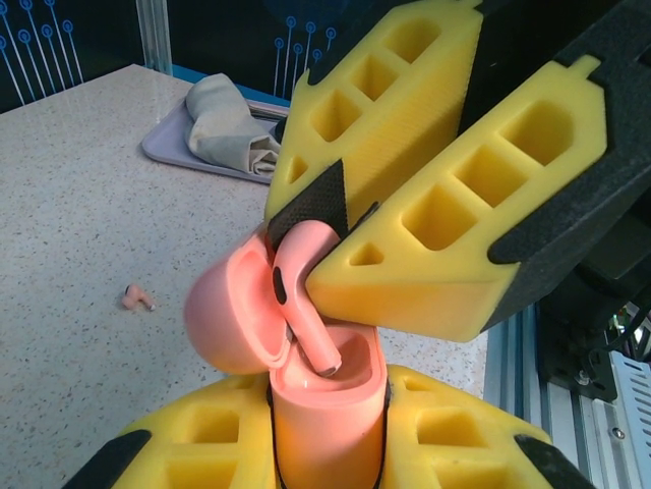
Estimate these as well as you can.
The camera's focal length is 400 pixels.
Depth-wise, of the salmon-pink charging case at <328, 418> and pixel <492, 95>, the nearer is the salmon-pink charging case at <328, 418>.
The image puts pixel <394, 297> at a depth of 7 centimeters.
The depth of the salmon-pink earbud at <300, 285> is 8 centimeters.
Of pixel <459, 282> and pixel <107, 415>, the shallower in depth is pixel <459, 282>.
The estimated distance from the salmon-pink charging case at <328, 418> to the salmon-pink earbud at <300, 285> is 3 centimeters.
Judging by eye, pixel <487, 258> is 6 centimeters from the camera.
